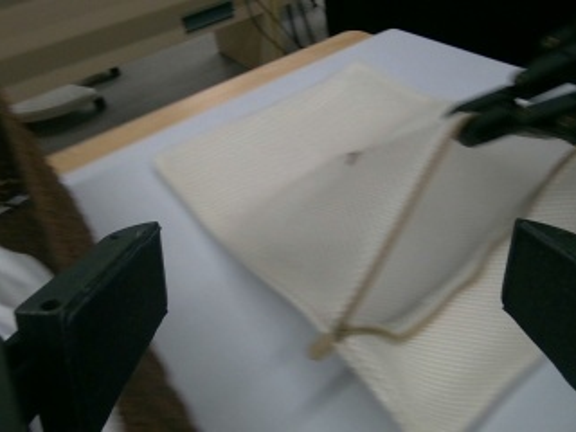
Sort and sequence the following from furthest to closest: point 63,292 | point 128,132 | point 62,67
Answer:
point 62,67, point 128,132, point 63,292

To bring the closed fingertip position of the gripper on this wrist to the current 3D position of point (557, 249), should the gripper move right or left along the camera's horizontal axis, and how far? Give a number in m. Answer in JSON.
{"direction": "right", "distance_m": 0.042}

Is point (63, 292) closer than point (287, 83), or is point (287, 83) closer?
point (63, 292)

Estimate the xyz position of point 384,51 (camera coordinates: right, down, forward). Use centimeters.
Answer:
(13.6, -23.2, 54.7)

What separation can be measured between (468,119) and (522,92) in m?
0.03

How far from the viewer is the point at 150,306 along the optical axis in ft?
0.28

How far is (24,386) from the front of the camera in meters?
0.06

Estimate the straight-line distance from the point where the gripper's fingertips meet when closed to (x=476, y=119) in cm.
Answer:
16.9

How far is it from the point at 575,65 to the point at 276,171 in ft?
0.81

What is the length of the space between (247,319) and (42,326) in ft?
0.74

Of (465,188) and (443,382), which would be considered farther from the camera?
(465,188)

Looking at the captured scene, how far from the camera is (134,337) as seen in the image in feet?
0.26

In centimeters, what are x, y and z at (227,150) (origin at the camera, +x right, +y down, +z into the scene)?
(-6.4, -7.0, 42.0)

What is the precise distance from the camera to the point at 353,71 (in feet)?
1.58

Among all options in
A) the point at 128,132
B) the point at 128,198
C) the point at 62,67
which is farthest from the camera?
the point at 62,67

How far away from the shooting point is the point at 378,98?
0.45m

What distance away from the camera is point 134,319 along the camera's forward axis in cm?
8.0

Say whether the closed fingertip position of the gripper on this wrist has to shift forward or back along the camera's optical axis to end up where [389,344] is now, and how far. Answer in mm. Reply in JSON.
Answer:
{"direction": "forward", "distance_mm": 140}

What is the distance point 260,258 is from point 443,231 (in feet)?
0.48

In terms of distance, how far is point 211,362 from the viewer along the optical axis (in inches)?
10.21

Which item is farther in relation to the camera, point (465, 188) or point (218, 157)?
point (218, 157)

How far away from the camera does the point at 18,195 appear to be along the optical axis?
0.40m

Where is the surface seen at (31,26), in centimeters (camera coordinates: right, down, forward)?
(-75.9, -56.3, 116.0)

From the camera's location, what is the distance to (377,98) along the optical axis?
0.45 meters

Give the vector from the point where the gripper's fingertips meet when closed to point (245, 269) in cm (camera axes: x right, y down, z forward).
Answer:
(-4.5, 3.5, 19.8)

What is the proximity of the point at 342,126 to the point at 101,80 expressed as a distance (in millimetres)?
1890

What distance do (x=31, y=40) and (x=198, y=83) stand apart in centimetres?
73.4
